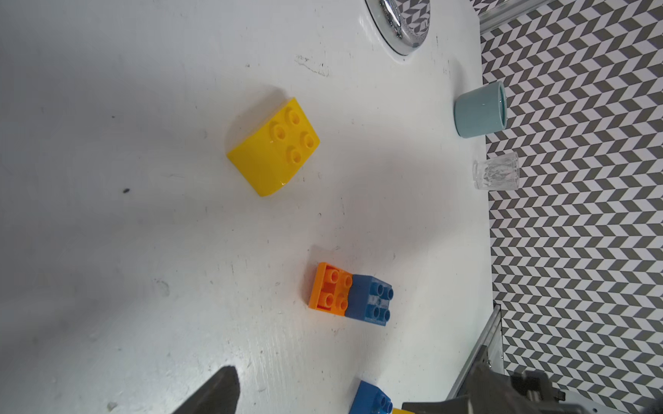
Query: Please report the distance between the lens and the orange brick located at (329, 289). Answer in cm. Digits only.
Result: 19.1
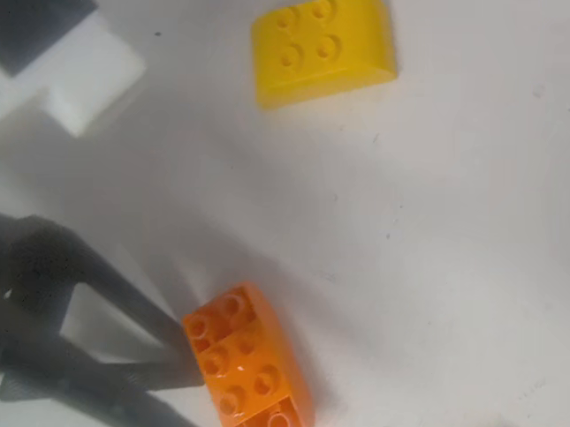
Query: Please report the distance between the lens and point (329, 7). Answer in cm. Digits only.
Result: 24.5
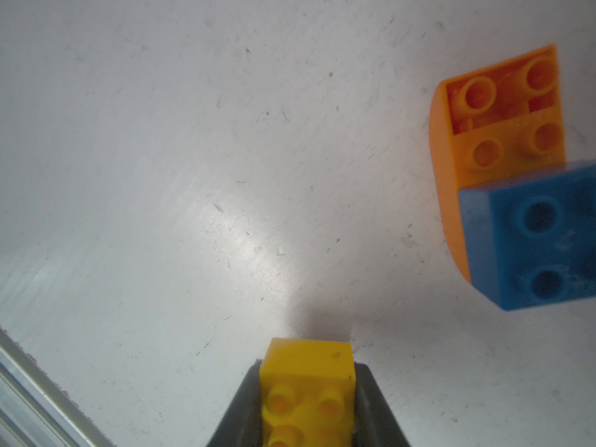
Query: Please report the distance between the lens and point (83, 374). Answer in cm. Digits only.
Result: 13.7
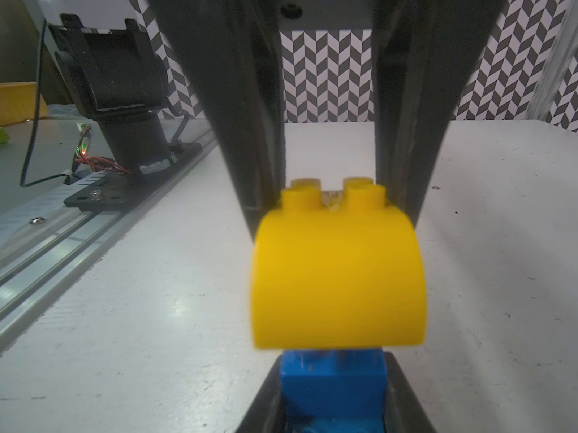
Query: Please report the distance between the lens and point (83, 34). Answer in cm. Digits only.
Result: 25.1
